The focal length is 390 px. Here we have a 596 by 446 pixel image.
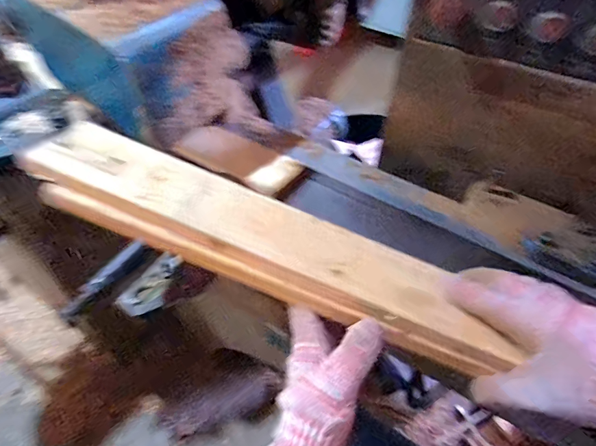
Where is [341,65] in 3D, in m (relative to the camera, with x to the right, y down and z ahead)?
(0.226, -0.819, 2.035)

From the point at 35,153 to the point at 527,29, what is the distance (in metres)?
0.56

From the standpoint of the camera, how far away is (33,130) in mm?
669

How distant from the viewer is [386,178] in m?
0.60

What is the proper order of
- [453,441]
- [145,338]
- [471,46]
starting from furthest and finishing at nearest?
[145,338] > [453,441] > [471,46]

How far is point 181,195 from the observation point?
375 millimetres

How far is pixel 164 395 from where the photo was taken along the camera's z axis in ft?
3.97

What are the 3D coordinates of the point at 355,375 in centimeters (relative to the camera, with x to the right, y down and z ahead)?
(4.6, 12.1, 30.9)

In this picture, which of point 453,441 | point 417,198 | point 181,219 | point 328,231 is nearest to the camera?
point 181,219

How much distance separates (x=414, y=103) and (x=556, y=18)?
196 mm

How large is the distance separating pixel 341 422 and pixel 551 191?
1.537 feet

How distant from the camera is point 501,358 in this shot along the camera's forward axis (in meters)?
0.34

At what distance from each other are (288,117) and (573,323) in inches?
33.62

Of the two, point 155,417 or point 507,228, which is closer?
point 507,228

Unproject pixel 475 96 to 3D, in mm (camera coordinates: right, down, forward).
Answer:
(249, -179, 552)

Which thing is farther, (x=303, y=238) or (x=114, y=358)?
(x=114, y=358)

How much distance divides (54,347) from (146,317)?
343mm

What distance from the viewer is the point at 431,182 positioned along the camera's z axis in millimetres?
655

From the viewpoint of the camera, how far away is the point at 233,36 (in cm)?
70.9

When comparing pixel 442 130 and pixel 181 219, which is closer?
pixel 181 219

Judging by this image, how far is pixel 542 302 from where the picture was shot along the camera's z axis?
1.159 ft

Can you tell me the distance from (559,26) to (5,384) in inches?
66.02

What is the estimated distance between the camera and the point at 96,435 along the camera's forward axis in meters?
1.12
